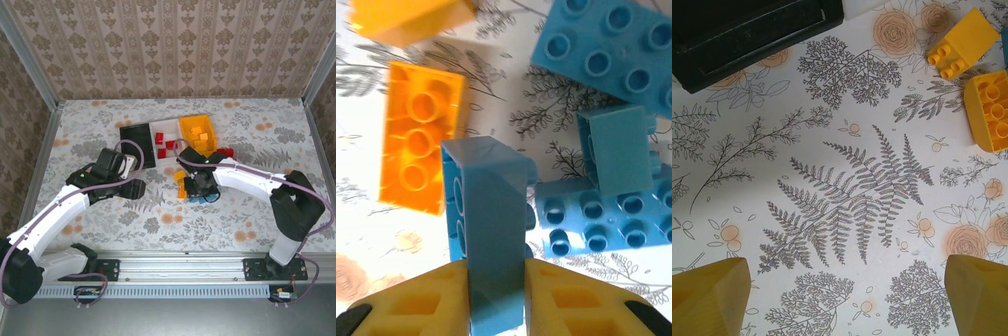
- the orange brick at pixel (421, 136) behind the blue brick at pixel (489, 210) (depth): 4 cm
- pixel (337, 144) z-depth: 14 cm
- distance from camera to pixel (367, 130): 14 cm
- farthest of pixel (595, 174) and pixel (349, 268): pixel (349, 268)
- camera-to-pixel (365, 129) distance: 14 cm
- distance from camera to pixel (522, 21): 12 cm
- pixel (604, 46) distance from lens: 10 cm
